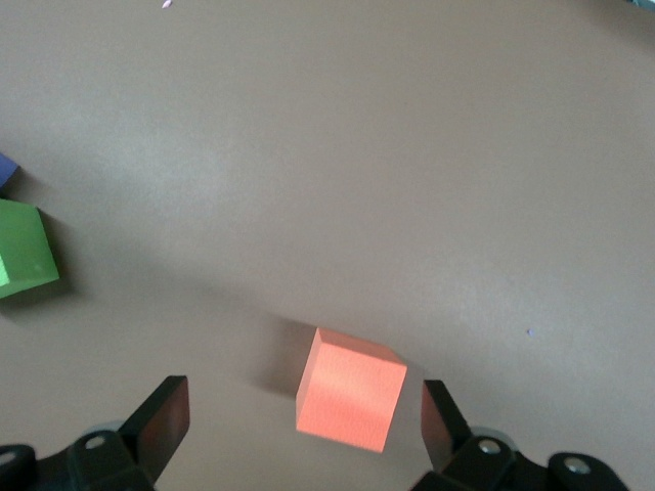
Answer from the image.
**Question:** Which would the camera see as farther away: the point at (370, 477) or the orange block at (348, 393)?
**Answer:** the point at (370, 477)

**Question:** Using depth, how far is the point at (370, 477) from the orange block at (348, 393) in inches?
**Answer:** about 4.4 inches

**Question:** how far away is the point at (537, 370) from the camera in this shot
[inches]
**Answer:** about 13.1 inches

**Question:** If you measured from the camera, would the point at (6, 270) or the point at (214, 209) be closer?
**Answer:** the point at (6, 270)

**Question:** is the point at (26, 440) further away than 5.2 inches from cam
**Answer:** yes

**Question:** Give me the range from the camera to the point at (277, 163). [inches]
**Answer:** about 12.6 inches

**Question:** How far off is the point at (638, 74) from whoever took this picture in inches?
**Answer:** about 13.4 inches

